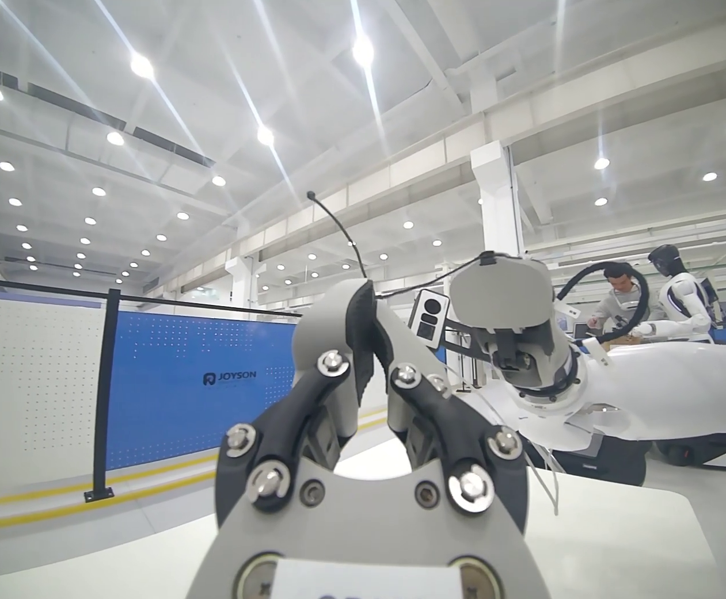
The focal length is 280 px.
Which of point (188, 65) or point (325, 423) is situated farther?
point (188, 65)

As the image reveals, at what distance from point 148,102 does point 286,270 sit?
12.978 feet

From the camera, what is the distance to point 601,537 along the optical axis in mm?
318

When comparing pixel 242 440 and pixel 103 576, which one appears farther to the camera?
pixel 103 576

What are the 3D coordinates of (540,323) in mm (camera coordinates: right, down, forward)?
(103, 14, 157)

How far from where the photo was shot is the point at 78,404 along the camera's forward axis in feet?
4.552

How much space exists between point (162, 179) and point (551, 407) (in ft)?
19.475

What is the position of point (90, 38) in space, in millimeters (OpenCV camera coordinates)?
(-2925, -2785, 2586)

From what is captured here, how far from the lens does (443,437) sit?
0.069 m

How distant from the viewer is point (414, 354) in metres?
0.099

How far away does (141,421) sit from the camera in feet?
5.230

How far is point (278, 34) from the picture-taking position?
2.803m

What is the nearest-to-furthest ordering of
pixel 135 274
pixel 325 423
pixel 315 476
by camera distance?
pixel 315 476, pixel 325 423, pixel 135 274

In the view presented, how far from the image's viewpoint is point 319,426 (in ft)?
0.272

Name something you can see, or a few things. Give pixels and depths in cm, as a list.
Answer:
- white sticker (366, 588): 4.4 cm
- blue wall panel (167, 365): 172.0 cm

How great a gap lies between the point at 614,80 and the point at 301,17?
3419 millimetres

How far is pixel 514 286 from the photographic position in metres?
0.156

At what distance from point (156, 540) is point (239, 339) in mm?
1887
